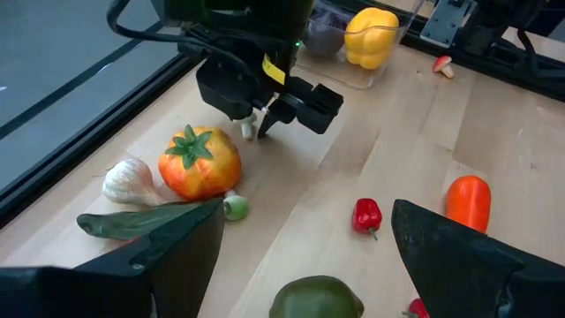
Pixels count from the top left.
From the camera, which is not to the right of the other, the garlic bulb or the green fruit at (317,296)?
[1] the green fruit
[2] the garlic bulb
[2] the garlic bulb
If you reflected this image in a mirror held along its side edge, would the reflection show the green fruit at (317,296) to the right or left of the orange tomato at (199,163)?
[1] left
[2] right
[1] left
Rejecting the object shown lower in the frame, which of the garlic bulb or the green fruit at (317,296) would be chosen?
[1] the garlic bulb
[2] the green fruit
[1] the garlic bulb
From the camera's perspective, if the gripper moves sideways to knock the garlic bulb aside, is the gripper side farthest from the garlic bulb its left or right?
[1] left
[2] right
[2] right
